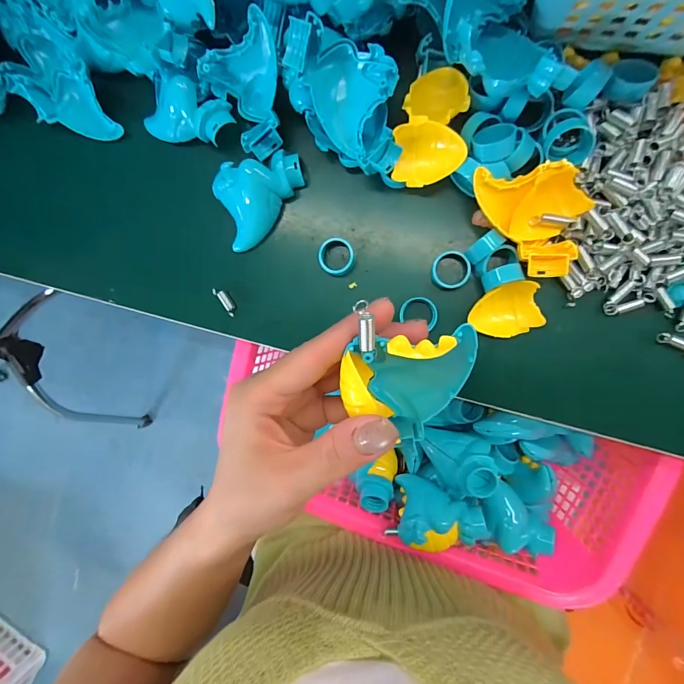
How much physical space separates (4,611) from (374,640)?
187.5 centimetres

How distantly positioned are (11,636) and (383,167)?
1.932m

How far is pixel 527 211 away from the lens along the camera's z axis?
23.3cm

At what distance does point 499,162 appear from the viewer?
230mm

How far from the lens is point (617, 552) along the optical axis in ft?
0.946

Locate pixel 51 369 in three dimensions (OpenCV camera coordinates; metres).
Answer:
(-0.937, 0.089, 1.204)

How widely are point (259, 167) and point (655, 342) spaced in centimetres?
28.7

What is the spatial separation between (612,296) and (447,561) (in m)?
0.244

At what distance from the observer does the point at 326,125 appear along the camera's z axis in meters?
0.242

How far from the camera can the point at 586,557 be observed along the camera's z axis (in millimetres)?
309

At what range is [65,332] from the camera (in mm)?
1165

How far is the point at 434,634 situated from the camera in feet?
0.616

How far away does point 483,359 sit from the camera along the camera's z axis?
266mm

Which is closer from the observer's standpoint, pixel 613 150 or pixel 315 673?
pixel 315 673

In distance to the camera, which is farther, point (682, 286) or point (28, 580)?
point (28, 580)

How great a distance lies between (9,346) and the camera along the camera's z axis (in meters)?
0.682

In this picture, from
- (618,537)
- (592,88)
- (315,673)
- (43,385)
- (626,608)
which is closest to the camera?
(315,673)

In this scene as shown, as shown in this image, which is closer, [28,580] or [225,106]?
[225,106]

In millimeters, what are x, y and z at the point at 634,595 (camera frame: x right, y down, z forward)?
(383, 332, 489)

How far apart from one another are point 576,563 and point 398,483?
6.16 inches

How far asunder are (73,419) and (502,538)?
1538 millimetres

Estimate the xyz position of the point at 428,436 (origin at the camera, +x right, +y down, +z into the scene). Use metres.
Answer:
(0.076, 0.082, 0.327)

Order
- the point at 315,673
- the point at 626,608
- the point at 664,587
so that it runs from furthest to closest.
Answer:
the point at 626,608 → the point at 664,587 → the point at 315,673
